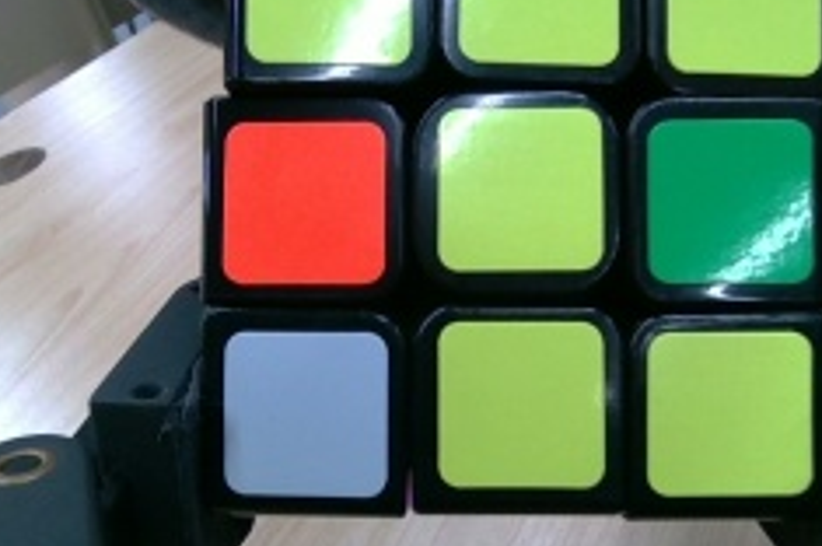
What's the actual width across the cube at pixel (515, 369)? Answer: Around 2.0 centimetres
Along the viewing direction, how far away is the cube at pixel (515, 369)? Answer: Around 7.6 centimetres
